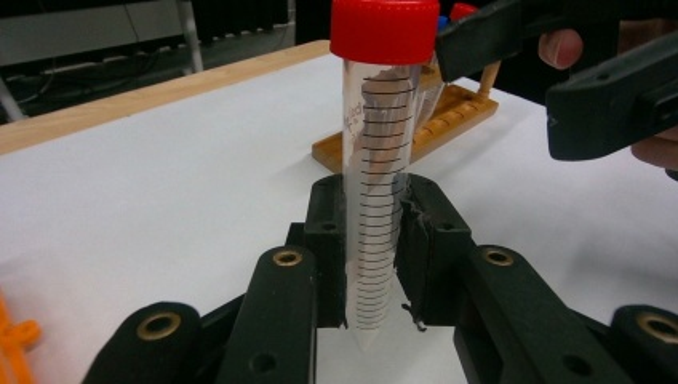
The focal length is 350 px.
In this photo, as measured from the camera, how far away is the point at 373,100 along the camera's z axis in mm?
69

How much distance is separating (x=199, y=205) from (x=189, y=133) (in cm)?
10.8

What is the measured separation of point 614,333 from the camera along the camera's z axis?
2.36 inches

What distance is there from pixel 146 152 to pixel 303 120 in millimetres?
158

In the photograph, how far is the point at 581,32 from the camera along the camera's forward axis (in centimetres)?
15.1

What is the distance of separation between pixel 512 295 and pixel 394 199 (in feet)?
0.110

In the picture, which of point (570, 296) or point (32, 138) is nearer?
point (570, 296)

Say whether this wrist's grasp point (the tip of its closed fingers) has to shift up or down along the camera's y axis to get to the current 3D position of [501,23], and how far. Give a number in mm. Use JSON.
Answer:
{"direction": "up", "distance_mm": 84}

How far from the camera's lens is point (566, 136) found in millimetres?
94

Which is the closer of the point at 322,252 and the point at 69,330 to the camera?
the point at 322,252

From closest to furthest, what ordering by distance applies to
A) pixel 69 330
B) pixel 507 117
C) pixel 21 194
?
1. pixel 69 330
2. pixel 21 194
3. pixel 507 117

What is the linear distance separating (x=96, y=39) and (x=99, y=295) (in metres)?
1.613

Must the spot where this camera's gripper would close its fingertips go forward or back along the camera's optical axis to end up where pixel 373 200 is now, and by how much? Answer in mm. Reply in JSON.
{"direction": "back", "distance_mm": 29}

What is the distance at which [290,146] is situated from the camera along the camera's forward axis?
13.47 inches

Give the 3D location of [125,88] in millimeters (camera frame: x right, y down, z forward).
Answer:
(-1028, -500, 1665)

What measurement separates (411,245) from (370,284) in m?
0.020

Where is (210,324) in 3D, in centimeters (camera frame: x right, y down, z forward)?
(-2.4, 2.5, 6.5)

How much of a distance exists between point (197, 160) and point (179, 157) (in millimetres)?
17

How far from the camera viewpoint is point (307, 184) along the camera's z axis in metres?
0.300

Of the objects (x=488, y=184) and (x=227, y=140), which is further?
(x=227, y=140)

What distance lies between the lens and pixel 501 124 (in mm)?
412

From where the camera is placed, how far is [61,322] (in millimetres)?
193

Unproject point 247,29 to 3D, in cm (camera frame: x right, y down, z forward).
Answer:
(-61.0, -109.1, 231.8)

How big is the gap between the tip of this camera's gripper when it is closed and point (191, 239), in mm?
178

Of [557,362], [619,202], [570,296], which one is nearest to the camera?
[557,362]

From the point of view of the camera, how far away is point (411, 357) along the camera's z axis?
19.5 cm

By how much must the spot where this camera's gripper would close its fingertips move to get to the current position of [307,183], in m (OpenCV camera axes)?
(-0.037, -0.014, 0.190)
